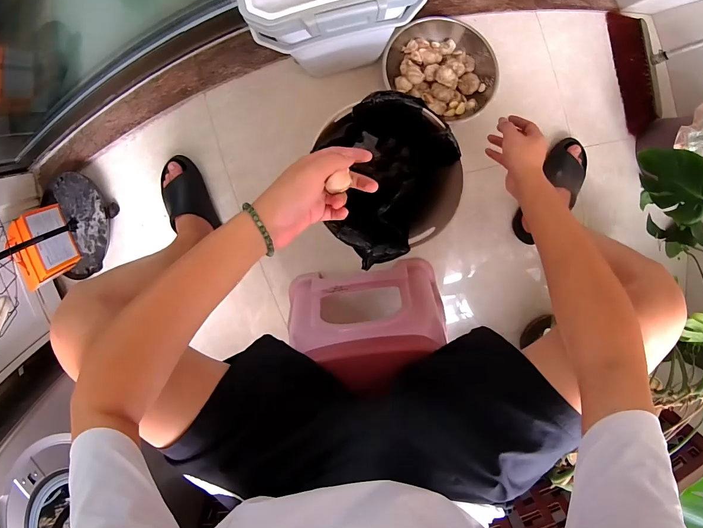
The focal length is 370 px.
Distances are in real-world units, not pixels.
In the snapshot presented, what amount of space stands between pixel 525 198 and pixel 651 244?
77.5cm

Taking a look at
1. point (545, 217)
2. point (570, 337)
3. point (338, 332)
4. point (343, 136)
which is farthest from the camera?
point (338, 332)

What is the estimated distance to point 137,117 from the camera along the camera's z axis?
71.9 cm

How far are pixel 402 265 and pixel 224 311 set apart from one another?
1.433ft

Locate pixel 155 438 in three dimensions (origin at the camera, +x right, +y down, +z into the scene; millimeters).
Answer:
(-241, 200, 352)

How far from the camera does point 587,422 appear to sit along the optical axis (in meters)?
0.261

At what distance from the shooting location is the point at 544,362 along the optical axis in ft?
1.267

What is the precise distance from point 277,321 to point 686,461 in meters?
1.089

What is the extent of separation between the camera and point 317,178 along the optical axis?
13.29 inches

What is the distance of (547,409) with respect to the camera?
35.7 centimetres

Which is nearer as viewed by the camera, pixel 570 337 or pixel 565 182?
pixel 570 337

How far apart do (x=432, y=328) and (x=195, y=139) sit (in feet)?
2.114

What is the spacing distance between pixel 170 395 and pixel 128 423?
10.7 cm

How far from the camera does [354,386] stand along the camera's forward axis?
1.551 ft

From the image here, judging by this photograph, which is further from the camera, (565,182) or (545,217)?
(565,182)

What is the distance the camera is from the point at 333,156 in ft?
1.162

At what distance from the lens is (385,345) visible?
0.565 m

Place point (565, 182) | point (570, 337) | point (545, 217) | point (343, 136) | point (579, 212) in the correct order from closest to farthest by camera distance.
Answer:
point (570, 337) → point (545, 217) → point (343, 136) → point (565, 182) → point (579, 212)

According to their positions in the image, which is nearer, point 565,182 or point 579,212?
point 565,182

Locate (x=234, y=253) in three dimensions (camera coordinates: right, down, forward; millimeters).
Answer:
(-107, -11, 322)

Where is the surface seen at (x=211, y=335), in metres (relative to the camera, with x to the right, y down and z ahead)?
(-0.355, 0.174, 0.857)

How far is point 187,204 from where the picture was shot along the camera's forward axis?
0.736 meters

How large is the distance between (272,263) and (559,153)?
0.705 meters
